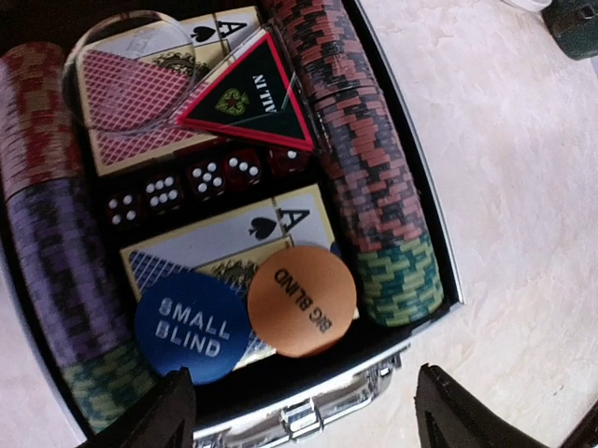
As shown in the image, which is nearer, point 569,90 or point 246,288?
point 246,288

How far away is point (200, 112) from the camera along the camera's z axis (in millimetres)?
128

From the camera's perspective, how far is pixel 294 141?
0.454 feet

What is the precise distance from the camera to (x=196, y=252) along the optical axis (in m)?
0.13

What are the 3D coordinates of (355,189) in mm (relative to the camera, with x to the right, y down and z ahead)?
(23, -14, 136)

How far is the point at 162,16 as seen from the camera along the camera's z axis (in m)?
0.12

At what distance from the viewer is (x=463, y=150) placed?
0.658 ft

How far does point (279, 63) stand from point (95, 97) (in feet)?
0.27

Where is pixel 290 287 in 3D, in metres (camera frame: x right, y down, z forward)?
(-0.004, 0.026, 0.136)

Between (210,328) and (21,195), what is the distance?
0.09 m

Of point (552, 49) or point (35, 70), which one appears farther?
point (552, 49)

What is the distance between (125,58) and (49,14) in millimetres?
50

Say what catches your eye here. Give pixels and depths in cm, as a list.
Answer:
- round blue plastic disc (193, 327): 12.5 cm
- round orange plastic disc (301, 301): 13.7 cm
- red-backed card deck (141, 154): 12.6 cm
- blue-backed card deck (225, 243): 13.3 cm
- red-edged black triangular plaque (248, 98): 13.4 cm

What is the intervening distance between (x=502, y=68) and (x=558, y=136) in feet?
0.30

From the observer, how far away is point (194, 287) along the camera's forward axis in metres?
0.13

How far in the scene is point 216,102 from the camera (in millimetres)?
130

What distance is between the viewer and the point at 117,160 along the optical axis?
0.403 feet

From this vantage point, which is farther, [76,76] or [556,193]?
[556,193]
